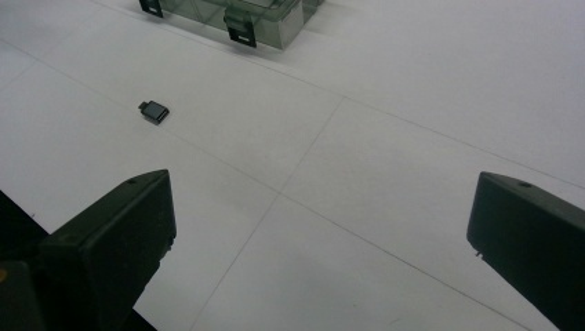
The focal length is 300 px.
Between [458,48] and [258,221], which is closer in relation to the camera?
[258,221]

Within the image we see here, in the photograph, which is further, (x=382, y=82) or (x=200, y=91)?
(x=200, y=91)

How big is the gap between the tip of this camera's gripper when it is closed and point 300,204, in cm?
9.0

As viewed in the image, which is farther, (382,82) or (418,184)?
(382,82)

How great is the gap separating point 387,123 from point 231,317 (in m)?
0.166

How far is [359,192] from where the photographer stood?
199 millimetres

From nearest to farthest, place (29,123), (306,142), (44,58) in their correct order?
(306,142), (29,123), (44,58)

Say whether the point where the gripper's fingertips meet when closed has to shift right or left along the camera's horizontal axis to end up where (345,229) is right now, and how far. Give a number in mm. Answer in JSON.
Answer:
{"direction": "right", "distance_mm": 25}

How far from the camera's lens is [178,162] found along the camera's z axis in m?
0.229

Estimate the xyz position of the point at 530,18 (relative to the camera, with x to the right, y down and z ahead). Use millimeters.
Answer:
(198, -122, 247)

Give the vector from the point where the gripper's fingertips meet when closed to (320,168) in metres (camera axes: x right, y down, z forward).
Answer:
(0.011, -0.004, 0.098)

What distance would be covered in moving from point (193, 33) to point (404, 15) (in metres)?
0.200

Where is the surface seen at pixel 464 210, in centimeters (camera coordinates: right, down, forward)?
(10.6, 2.8, 18.4)

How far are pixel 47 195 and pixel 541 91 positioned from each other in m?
0.378

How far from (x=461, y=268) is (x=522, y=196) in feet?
0.380

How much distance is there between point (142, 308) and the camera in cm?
18.3

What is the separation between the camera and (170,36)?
298 millimetres

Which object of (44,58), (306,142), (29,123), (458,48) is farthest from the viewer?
(44,58)

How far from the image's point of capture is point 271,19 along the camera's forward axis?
0.770 ft

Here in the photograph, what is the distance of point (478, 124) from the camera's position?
21.0 centimetres

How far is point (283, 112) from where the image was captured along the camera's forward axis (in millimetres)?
237

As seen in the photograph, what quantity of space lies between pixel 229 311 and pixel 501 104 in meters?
0.232

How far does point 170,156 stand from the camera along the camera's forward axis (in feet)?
0.762

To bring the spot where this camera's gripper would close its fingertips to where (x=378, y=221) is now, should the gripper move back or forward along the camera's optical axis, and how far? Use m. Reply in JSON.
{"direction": "forward", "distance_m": 0.076}

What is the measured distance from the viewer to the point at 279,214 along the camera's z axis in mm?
199

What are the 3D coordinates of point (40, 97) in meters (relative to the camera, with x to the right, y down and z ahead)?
(-0.239, -0.064, 0.283)

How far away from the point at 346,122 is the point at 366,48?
0.077 metres
